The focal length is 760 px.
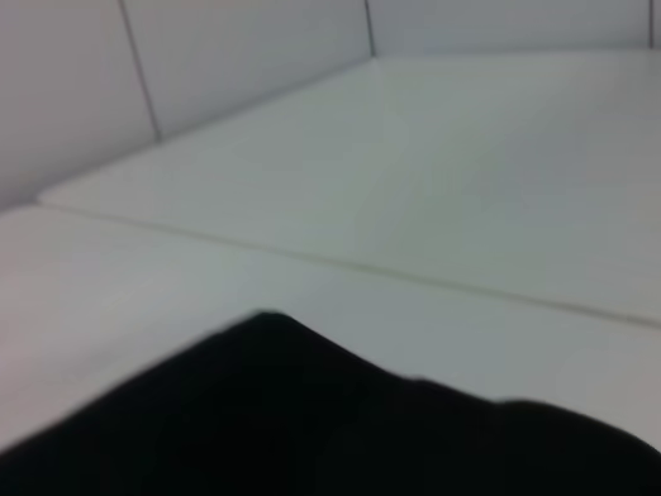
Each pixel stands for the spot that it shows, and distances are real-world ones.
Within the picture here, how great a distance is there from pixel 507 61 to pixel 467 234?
556 millimetres

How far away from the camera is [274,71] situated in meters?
1.012

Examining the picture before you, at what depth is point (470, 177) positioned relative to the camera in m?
0.613

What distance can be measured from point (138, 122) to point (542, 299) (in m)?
0.603

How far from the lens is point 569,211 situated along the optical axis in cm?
51.6

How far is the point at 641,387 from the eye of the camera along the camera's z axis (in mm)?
326

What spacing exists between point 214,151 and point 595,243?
475mm

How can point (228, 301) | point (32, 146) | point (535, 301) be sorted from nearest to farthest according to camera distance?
point (535, 301), point (228, 301), point (32, 146)

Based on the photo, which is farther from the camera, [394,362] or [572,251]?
[572,251]

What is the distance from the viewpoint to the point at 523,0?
0.973 metres

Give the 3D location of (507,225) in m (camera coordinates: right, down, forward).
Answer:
(0.118, -0.015, 0.511)

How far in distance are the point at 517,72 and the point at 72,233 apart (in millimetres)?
558

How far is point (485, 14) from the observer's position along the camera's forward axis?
39.84 inches

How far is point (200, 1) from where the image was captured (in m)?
0.911

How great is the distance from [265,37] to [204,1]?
4.00 inches

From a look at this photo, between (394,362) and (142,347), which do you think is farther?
(142,347)

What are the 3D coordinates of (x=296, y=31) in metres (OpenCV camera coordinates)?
(-0.045, -0.292, 1.028)

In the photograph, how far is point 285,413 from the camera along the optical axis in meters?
0.346

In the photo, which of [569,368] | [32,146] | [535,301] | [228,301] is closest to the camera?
[569,368]

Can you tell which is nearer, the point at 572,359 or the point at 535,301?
the point at 572,359

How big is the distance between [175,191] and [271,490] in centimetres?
45.2

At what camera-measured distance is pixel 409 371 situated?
36.6cm

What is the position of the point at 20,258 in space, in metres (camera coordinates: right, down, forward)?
(-0.245, 0.008, 0.621)
